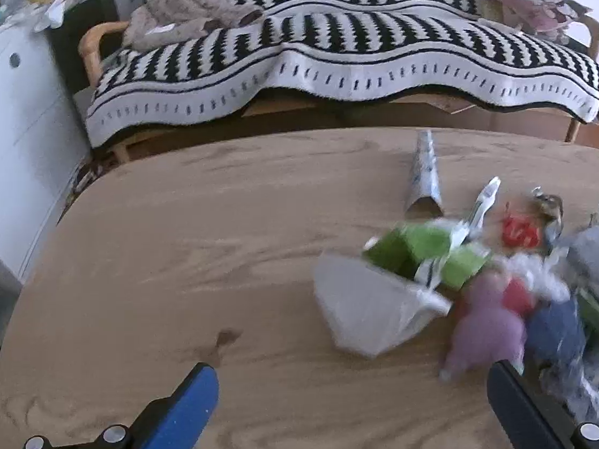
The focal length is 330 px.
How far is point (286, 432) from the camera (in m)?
0.189
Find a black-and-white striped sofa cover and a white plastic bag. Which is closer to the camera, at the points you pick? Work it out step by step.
Black-and-white striped sofa cover: pixel (354, 36), depth: about 66.9 cm
White plastic bag: pixel (372, 309), depth: about 17.9 cm
Depths: 17.9 < 66.9
Closer: white plastic bag
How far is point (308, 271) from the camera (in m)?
0.264
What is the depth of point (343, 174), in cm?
33.9
